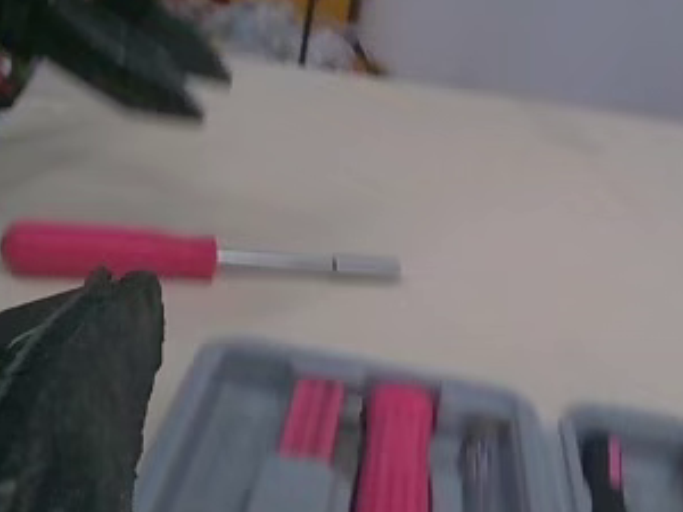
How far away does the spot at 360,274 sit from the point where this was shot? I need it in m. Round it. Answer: 0.42
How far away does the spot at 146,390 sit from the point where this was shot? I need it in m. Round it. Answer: 0.10
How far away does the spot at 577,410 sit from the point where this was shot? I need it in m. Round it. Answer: 0.32
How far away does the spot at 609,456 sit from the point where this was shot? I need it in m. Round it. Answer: 0.30
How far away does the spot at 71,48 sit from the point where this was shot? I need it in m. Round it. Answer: 0.37
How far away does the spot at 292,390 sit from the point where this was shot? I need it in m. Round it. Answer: 0.31
